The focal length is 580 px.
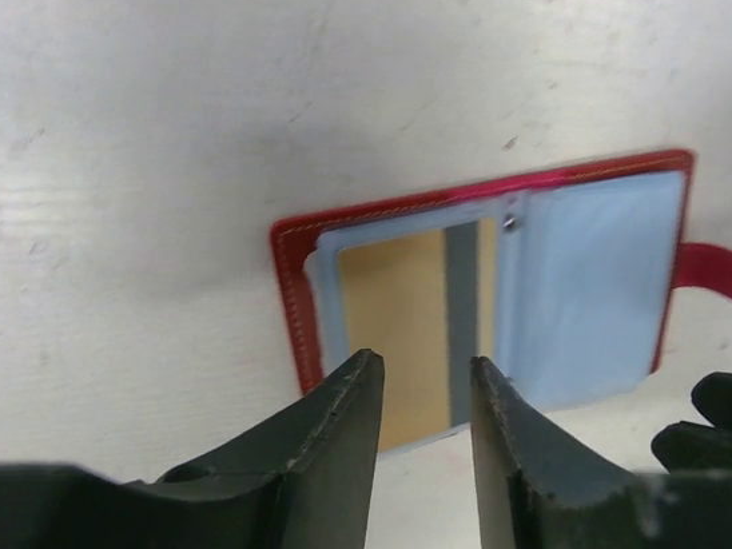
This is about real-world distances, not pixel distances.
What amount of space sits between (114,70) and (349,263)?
0.271ft

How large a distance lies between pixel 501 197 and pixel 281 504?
15.4cm

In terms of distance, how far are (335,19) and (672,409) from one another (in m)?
0.247

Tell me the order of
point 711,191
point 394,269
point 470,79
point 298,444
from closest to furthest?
1. point 298,444
2. point 470,79
3. point 394,269
4. point 711,191

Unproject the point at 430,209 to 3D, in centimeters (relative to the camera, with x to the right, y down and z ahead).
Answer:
(2.2, -2.1, 19.1)

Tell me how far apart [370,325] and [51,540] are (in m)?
0.171

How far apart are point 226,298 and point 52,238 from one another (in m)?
0.048

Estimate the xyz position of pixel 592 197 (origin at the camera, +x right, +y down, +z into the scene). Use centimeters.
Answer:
(8.3, -2.9, 20.5)

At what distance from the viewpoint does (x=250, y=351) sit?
19.5 cm

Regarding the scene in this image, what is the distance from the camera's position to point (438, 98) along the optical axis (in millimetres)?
176

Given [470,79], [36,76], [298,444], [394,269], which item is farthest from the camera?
[394,269]

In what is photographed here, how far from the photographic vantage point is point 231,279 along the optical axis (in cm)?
18.3

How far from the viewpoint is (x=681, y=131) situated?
8.11 inches

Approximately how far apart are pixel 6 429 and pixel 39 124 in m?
0.092

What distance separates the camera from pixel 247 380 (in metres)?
0.199

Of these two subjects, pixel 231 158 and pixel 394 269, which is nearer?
pixel 231 158

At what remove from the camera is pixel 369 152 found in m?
0.178

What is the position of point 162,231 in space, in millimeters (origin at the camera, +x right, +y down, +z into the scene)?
(-56, -12, 171)

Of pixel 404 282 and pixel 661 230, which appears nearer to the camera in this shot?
pixel 404 282

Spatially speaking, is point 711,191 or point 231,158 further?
point 711,191

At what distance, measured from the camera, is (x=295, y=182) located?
0.175 m

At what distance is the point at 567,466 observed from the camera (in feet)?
0.238

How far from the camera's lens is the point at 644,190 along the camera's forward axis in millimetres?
212
